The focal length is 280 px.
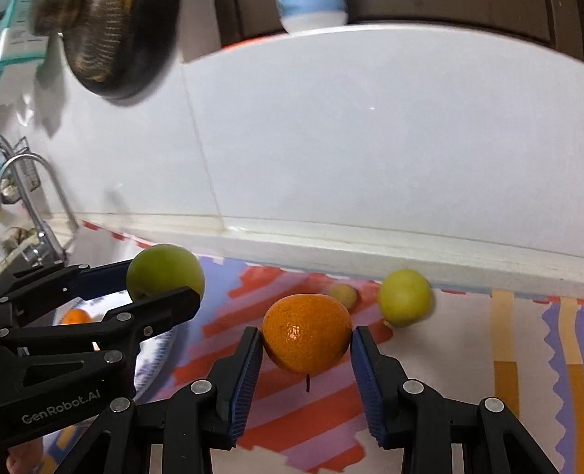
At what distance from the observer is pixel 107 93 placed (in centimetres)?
26.0

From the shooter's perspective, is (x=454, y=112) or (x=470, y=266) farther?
(x=470, y=266)

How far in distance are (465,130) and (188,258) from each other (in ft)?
0.71

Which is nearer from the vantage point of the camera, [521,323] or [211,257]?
[521,323]

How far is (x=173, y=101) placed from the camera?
0.27m

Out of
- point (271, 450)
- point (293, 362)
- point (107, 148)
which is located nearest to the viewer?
point (293, 362)

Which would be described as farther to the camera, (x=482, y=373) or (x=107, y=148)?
(x=107, y=148)

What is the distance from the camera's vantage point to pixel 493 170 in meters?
0.18

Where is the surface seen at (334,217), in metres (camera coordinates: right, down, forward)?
(0.042, -0.020, 0.275)

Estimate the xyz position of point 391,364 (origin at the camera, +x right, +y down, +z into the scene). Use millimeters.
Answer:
(32, 41, 81)

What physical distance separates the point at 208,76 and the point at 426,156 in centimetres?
21.3

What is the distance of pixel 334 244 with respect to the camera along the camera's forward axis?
282 mm

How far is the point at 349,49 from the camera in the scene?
0.588 ft

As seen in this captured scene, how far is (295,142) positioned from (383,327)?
18.5 centimetres

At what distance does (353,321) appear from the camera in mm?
248

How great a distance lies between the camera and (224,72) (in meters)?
0.23

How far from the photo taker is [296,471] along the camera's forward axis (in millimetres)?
143

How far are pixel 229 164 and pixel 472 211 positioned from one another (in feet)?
0.80

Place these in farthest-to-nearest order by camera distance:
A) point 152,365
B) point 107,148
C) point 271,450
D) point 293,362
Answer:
point 107,148, point 152,365, point 271,450, point 293,362

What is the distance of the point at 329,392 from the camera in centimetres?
19.3

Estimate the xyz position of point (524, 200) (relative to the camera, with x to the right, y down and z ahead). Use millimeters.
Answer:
(199, -37, 182)

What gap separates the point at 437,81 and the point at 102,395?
0.26 meters

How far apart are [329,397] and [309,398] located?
1.5cm
